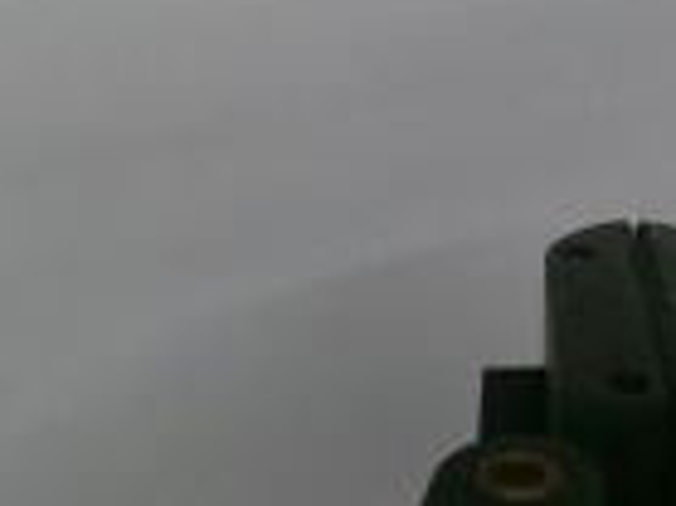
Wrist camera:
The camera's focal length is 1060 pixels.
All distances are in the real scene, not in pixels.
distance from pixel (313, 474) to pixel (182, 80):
5.9 cm.
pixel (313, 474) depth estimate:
13.5 cm.
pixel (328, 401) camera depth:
13.8 cm.
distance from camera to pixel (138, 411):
14.0 cm.
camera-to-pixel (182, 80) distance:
15.7 cm.
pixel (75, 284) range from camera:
14.7 cm.
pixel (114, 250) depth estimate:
14.8 cm.
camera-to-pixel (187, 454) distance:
13.7 cm.
